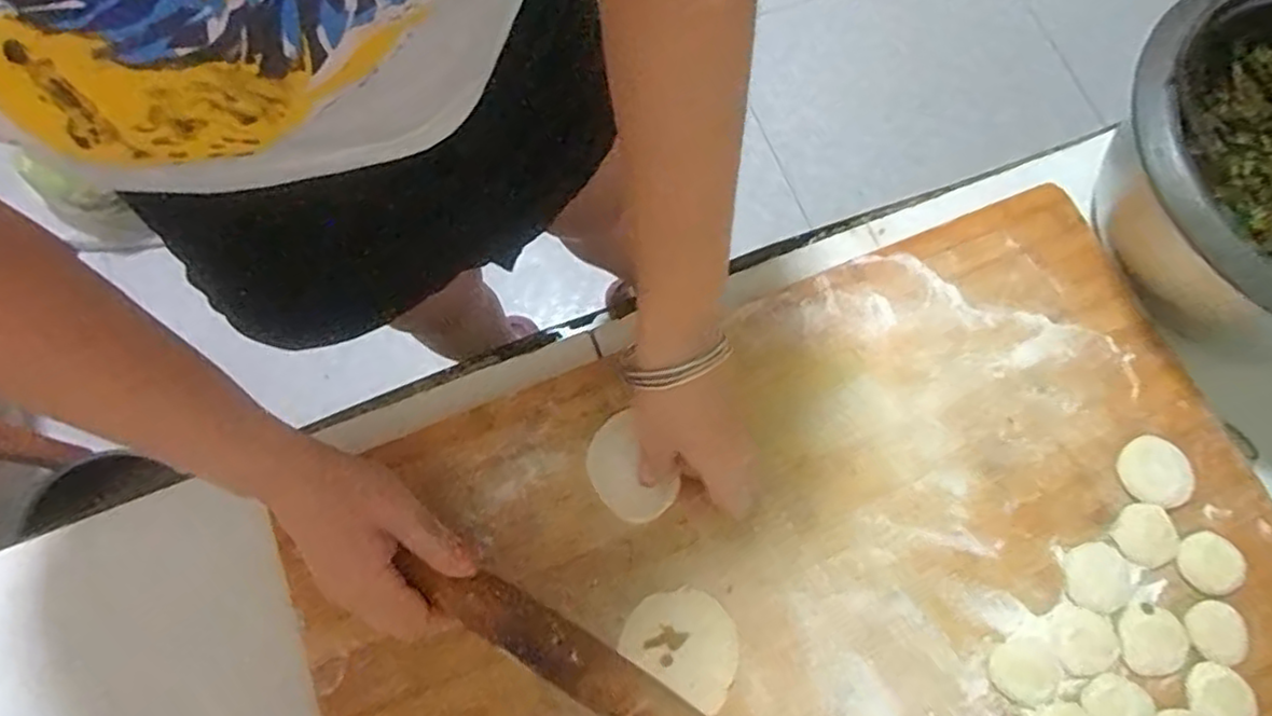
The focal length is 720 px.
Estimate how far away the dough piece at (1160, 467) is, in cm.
43.2
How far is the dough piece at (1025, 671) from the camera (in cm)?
40.3
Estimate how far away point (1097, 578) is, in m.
0.415
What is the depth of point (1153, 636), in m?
0.403
